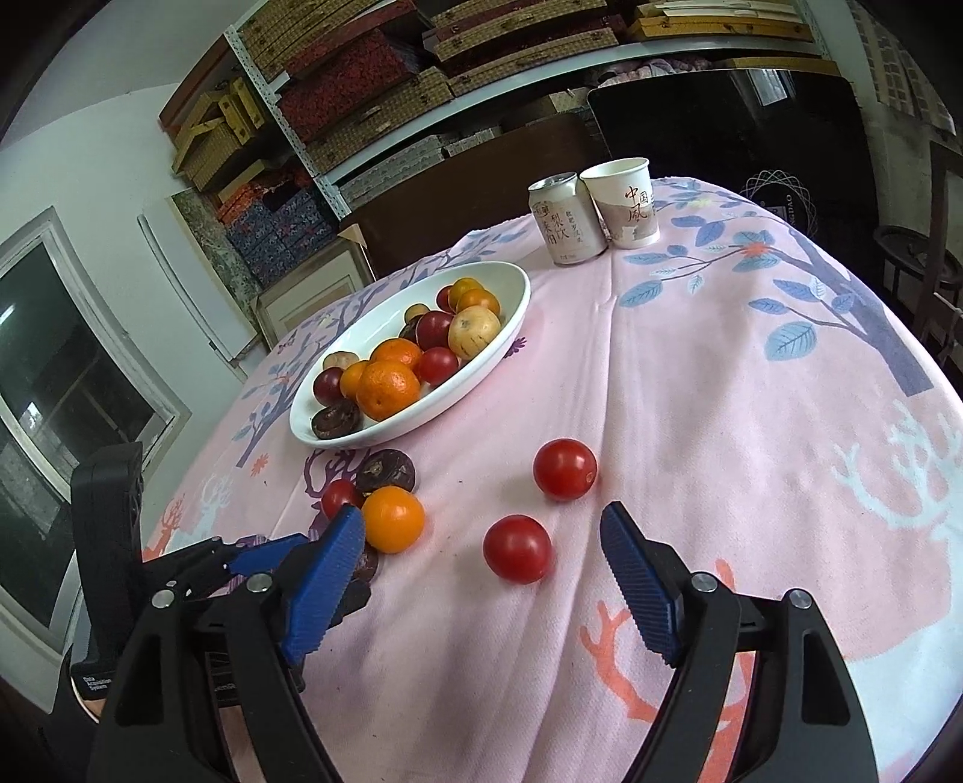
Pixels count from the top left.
<question>If the robot exchanged the positions of the red tomato at (566, 468) and the dark fruit at (389, 466), would the red tomato at (566, 468) appear on the left or right of the dark fruit at (389, 466)?</question>
<answer>left</answer>
<question>Would light from a torch held at the paper cup have to travel left or right across the picture to reach the orange at (389, 387)?</question>
<answer>left</answer>
<question>With y measured downward from the top of the image, whose center has the higher y number, the red tomato at (566, 468) or the paper cup?</question>
<answer>the red tomato</answer>
<question>Should a gripper that must stay clear of the dark fruit at (389, 466) avoid moving right from the paper cup, as seen by the camera?</question>
<answer>no</answer>
<question>Which would survive longer if the image were gradually cropped from the right: the red tomato at (566, 468) or the orange at (389, 387)?</question>
<answer>the orange</answer>
